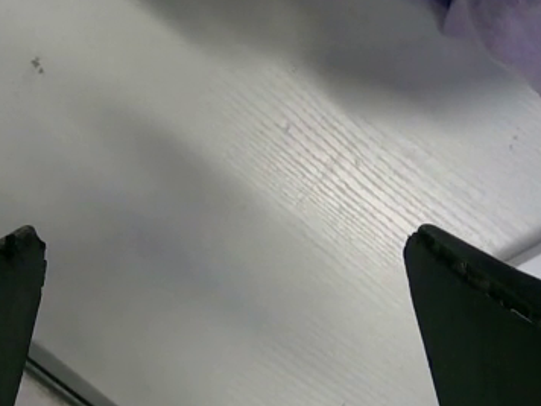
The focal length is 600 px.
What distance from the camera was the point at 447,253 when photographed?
0.125m

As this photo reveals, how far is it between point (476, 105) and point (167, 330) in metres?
0.201

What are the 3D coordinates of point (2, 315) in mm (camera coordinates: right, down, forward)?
(-54, 23, 120)

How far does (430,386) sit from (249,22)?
0.699 ft

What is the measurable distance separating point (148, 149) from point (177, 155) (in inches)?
0.62

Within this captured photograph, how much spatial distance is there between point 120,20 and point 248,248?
0.457 feet

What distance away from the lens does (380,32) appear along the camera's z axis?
0.316m

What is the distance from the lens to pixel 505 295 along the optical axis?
10.1cm

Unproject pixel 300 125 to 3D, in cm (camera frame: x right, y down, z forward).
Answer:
(1.5, -4.1, 31.6)

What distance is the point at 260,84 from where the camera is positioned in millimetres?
314

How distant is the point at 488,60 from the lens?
0.319m

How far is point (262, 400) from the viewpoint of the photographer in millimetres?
321

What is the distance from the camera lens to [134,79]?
1.018 ft

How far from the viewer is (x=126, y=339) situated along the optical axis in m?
0.317

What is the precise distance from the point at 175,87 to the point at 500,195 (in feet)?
0.592

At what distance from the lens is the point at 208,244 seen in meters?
0.316

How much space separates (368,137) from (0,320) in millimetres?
232

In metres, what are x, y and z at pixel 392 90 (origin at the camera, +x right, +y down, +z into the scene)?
(0.065, -0.060, 0.317)
